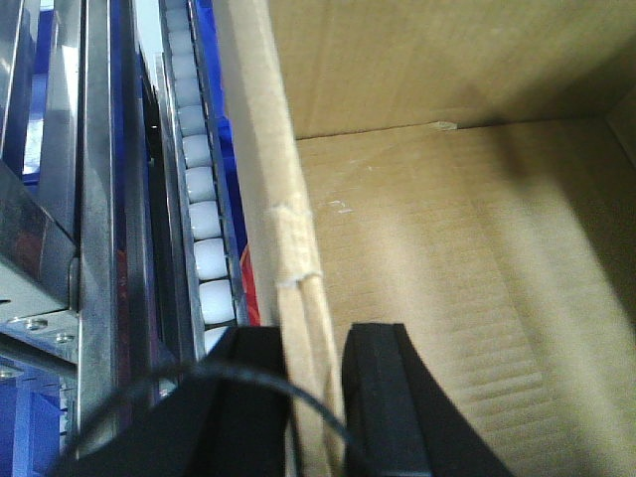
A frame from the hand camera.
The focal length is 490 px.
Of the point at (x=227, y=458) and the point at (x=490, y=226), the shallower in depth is the point at (x=227, y=458).
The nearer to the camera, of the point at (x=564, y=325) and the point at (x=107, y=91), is the point at (x=564, y=325).
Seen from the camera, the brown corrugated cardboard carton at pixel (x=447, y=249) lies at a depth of 31.8 cm.
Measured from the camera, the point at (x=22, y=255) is 27.8 cm away.
